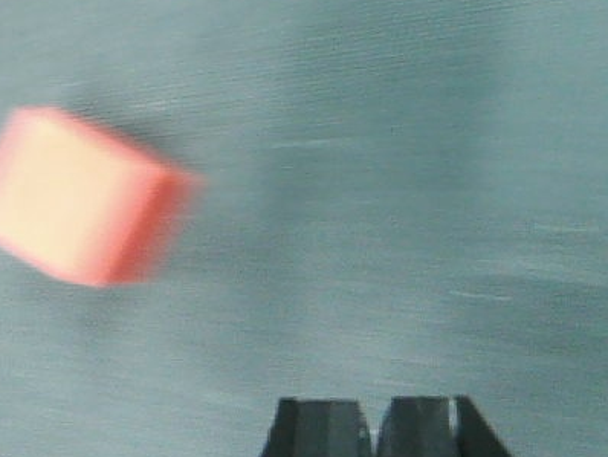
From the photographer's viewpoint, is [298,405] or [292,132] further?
[292,132]

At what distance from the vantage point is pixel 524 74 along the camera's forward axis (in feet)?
0.683

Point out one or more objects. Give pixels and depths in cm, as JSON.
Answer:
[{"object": "magnetic block", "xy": [78, 199], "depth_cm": 19.7}]

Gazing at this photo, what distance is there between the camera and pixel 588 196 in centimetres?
20.2

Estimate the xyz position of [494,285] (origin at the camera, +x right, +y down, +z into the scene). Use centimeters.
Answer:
(5.3, 1.6, 20.6)

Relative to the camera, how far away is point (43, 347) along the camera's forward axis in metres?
0.233

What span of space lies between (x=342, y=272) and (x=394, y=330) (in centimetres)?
2.2

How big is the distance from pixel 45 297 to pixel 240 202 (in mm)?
66

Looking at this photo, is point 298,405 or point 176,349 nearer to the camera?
point 298,405

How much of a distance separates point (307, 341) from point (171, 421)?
0.046 metres

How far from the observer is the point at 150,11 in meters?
0.233

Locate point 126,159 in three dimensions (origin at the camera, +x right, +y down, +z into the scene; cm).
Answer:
(-4.5, -1.7, 19.8)

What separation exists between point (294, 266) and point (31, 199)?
71mm

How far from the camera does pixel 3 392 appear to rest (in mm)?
235

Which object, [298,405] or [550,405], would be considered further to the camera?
[550,405]

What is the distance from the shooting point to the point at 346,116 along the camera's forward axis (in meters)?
0.219

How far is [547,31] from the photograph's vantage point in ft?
0.681

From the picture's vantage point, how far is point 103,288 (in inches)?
9.07
